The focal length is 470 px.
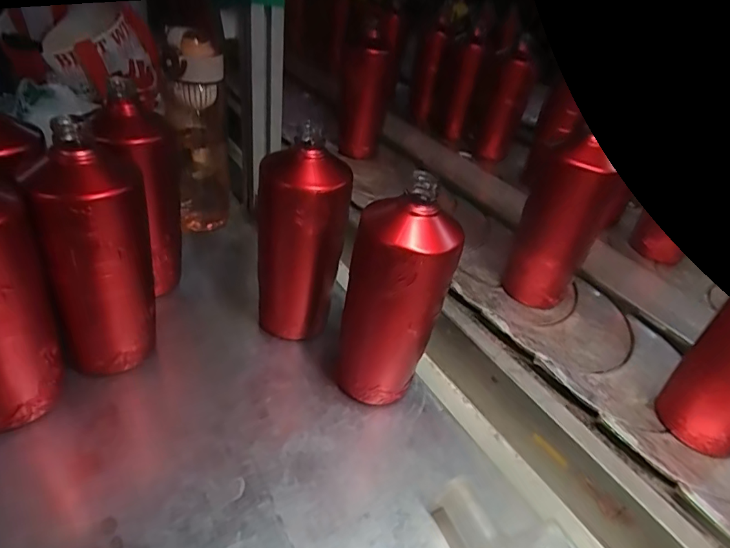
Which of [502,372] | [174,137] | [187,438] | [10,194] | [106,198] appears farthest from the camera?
[174,137]

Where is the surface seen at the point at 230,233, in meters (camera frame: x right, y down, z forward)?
(-0.199, -0.060, 0.702)

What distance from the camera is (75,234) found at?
34.3cm

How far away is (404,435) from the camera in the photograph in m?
0.437

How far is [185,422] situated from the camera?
16.17 inches

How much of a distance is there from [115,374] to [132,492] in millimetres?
121

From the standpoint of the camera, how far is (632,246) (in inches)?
29.07

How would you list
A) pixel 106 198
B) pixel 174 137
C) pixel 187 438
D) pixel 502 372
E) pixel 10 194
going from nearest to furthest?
1. pixel 10 194
2. pixel 106 198
3. pixel 187 438
4. pixel 502 372
5. pixel 174 137

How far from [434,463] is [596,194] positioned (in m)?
0.325

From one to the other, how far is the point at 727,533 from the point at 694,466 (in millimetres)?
57

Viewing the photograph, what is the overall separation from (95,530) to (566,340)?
0.476 m

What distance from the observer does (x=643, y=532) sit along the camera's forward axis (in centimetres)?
37.3

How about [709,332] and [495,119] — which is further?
[495,119]

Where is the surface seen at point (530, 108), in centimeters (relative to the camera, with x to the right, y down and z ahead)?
(32.9, -32.9, 94.3)

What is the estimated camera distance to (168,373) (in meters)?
0.454

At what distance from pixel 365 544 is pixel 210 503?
0.391 feet

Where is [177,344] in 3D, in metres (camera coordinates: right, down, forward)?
(-0.193, 0.073, 0.489)

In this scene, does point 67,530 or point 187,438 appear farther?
point 187,438

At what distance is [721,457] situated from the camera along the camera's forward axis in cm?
42.4

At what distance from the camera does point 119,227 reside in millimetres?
359

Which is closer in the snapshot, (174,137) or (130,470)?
(130,470)

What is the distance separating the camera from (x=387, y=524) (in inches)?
14.28

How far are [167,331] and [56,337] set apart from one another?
0.422ft
